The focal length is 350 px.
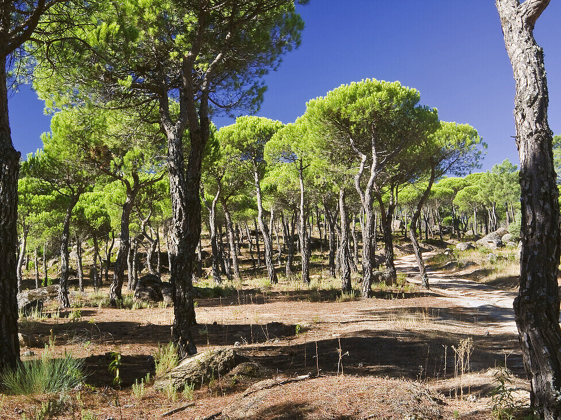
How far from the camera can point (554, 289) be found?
3237mm

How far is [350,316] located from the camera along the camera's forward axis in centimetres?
988

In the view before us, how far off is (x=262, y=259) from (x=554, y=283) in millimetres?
35323

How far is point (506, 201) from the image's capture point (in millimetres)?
45822

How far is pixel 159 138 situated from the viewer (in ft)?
37.1

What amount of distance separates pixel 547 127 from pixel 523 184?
598 mm

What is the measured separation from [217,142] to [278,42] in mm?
10085

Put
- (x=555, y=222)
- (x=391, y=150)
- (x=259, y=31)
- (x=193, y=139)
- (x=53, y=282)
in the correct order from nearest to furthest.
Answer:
(x=555, y=222) < (x=193, y=139) < (x=259, y=31) < (x=391, y=150) < (x=53, y=282)

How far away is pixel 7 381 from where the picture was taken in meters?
4.23

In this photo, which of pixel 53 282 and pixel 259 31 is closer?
pixel 259 31

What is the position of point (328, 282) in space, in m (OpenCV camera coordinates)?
(2.55, 3.92, 18.98)

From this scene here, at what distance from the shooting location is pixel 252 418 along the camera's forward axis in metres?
3.41

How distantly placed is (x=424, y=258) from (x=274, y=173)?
69.4ft

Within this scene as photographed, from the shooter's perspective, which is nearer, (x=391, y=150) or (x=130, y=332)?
(x=130, y=332)

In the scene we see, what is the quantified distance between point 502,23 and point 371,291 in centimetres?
1152

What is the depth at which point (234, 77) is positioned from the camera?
9.46 meters

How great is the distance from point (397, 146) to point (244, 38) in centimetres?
978

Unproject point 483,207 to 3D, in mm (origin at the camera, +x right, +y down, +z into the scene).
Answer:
(31251, -305, 54768)

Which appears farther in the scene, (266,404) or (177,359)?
(177,359)

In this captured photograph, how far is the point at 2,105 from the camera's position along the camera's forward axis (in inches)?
203

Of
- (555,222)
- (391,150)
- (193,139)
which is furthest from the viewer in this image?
(391,150)

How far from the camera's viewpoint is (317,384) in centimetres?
428

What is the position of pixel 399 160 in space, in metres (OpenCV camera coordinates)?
(5.84, -2.44, 17.48)
